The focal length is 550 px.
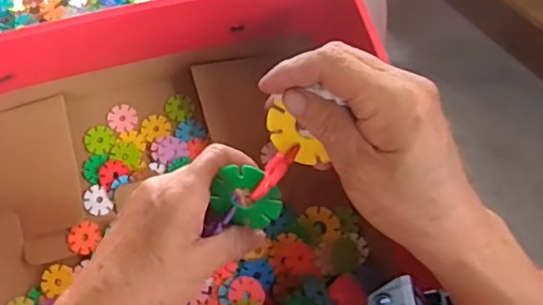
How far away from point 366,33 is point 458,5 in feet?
2.73

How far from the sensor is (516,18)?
110.0 centimetres

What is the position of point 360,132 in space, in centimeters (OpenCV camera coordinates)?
(4.0, -1.1, 27.7)

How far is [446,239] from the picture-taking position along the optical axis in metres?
0.28

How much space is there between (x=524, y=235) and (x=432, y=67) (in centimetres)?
42.1

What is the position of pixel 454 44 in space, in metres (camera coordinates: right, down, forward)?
(0.428, -0.272, 1.431)

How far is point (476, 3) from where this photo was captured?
117.0cm

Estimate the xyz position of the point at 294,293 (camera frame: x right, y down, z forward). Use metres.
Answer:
(0.015, 0.126, 0.536)

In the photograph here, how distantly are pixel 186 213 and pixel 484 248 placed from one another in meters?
0.14

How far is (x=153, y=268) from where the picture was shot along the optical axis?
0.30 metres

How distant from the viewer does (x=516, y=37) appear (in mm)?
1109

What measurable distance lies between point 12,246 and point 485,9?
3.266ft

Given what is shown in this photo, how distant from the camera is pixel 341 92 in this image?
0.27m

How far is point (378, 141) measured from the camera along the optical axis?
270mm

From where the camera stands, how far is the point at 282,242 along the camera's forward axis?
1.825 ft

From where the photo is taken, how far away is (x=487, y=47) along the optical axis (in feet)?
4.60
